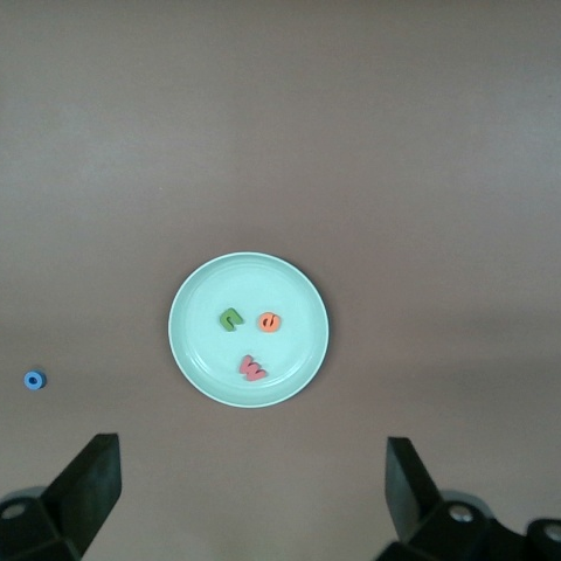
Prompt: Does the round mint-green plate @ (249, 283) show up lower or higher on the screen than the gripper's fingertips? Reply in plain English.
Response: In the shot, the round mint-green plate @ (249, 283) appears higher than the gripper's fingertips.

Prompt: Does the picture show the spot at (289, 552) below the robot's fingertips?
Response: Yes.

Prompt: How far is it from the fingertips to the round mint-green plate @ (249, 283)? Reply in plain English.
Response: I estimate 413 mm.

